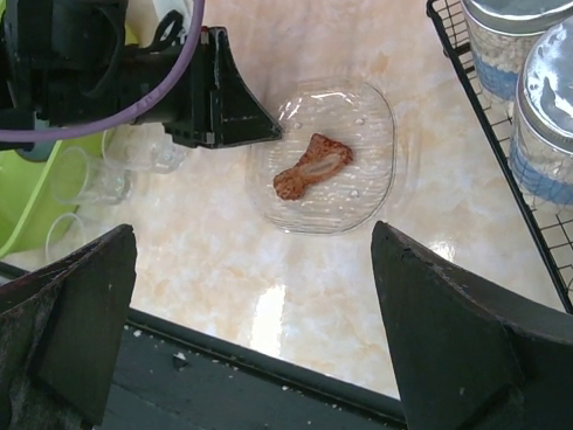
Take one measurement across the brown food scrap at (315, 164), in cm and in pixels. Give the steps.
True size ≈ 7.3 cm
Endpoints: (282, 198), (338, 142)
Size in pixels = √((338 - 282)² + (198 - 142)²) = 79 px
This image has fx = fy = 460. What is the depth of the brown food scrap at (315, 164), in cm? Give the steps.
Distance = focal length × true size / size in pixels = 460 × 7.3 / 79 = 42.5 cm
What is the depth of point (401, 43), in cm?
41.0
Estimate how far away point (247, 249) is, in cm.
44.8
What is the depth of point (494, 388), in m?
0.07
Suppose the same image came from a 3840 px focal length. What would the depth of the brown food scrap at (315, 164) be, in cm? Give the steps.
Distance = focal length × true size / size in pixels = 3840 × 7.3 / 79 = 354.8 cm
